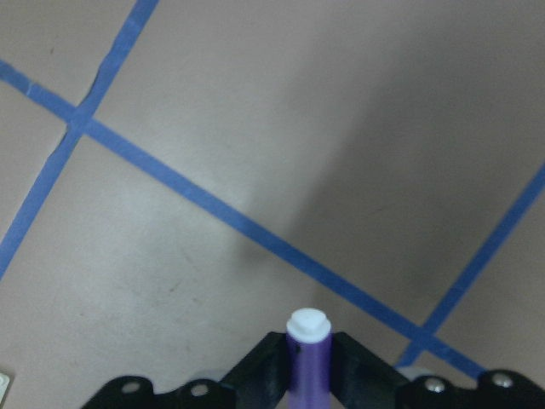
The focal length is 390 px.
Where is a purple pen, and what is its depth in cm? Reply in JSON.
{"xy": [309, 325], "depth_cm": 13.7}
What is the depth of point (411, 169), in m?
0.227
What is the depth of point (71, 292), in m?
0.237
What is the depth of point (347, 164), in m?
0.226
